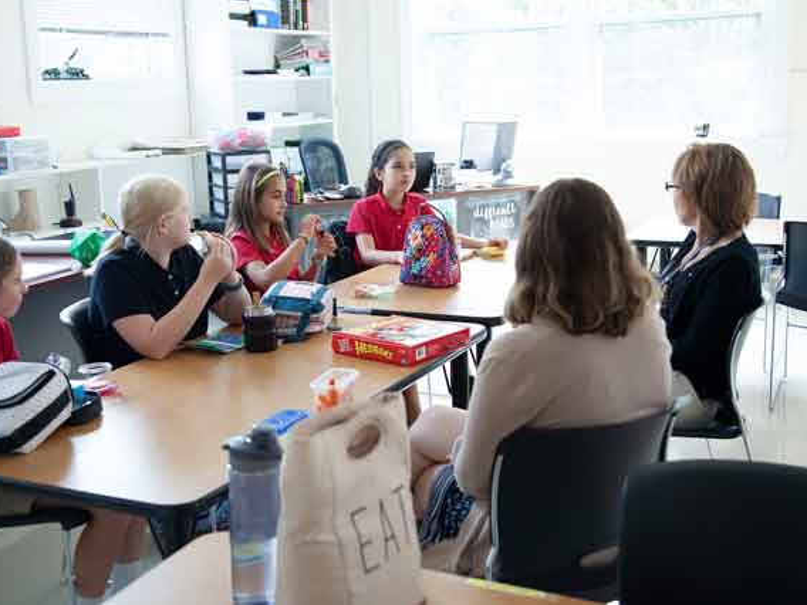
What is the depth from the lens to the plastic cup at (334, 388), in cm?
227.6
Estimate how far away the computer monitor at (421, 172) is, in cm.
568.0
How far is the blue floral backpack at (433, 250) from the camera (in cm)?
357.0
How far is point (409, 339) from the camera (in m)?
2.660
